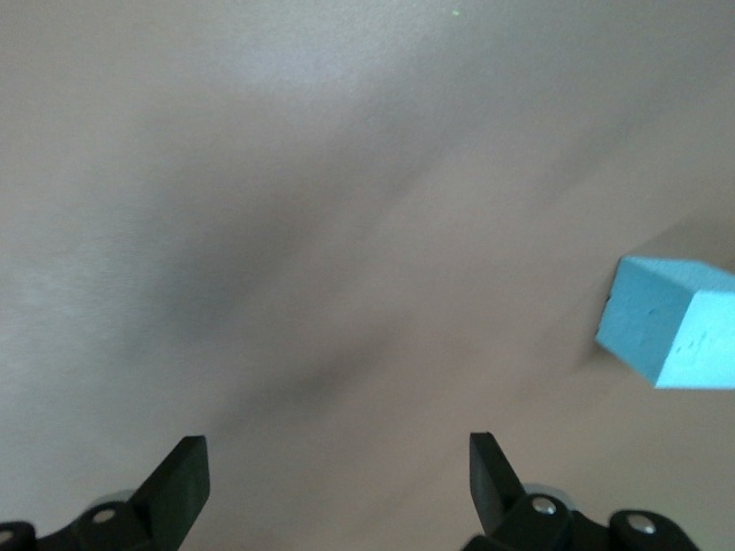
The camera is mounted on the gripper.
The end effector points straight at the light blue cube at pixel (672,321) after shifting 18 cm right and 3 cm up.
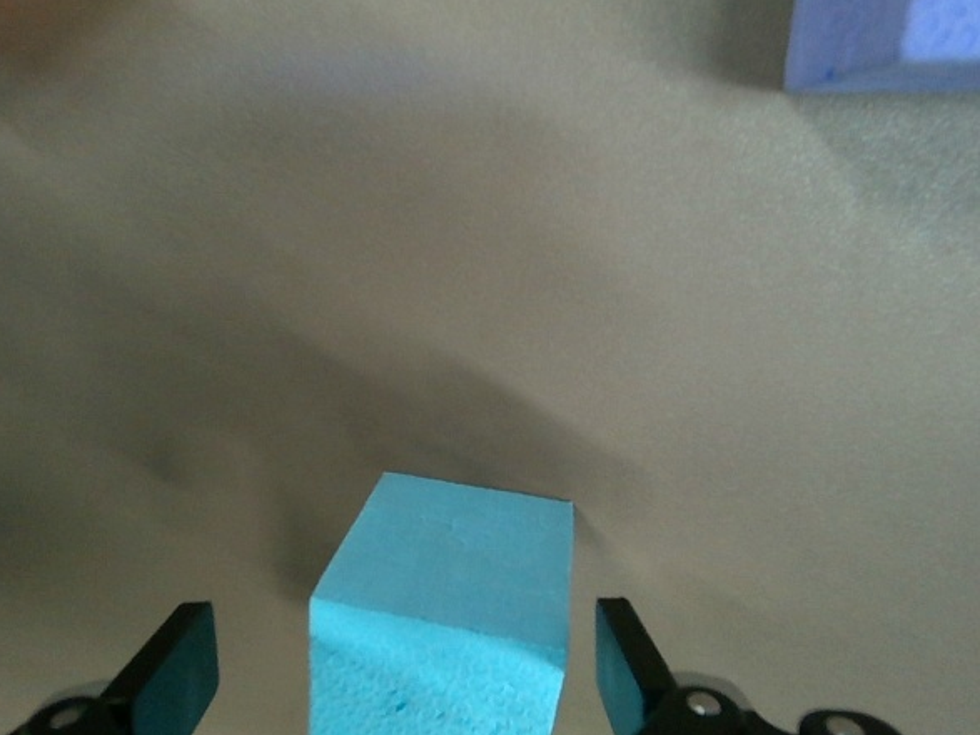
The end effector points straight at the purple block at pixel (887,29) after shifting 7 cm right and 12 cm up.
